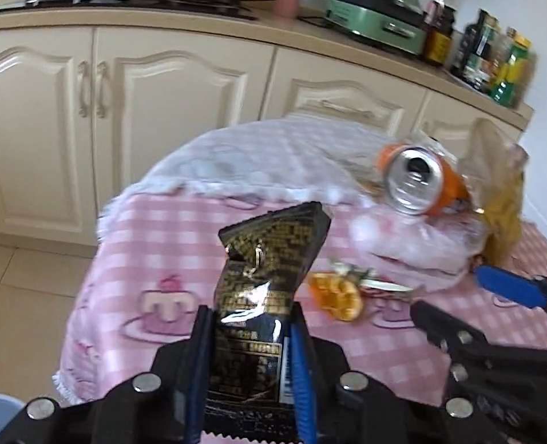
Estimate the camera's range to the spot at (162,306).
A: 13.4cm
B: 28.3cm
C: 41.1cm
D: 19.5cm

D: 19.5cm

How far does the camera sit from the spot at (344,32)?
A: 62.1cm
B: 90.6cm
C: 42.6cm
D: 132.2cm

B: 90.6cm

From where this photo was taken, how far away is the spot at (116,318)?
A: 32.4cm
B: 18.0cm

B: 18.0cm

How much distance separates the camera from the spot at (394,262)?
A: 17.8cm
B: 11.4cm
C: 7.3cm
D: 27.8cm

D: 27.8cm

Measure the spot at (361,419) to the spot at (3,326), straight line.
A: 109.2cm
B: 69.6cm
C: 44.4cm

A: 109.2cm

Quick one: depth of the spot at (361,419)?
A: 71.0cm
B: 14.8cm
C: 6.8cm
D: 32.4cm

C: 6.8cm

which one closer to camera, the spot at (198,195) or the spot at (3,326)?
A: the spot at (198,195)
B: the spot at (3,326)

A: the spot at (198,195)

